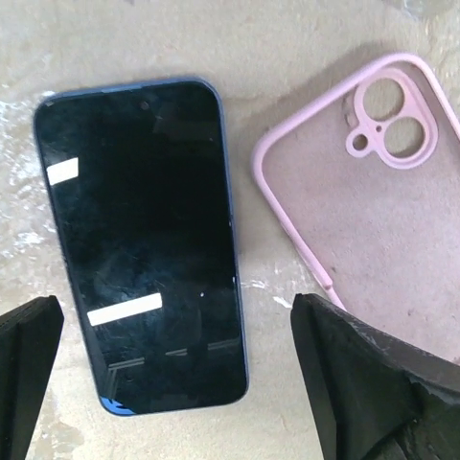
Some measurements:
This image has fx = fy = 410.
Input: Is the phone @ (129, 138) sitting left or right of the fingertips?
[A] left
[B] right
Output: [A]
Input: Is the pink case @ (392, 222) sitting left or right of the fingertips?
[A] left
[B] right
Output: [B]
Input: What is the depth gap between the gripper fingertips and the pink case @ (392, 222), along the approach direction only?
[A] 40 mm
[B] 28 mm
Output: [A]
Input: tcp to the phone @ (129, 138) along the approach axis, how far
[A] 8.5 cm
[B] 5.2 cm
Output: [B]
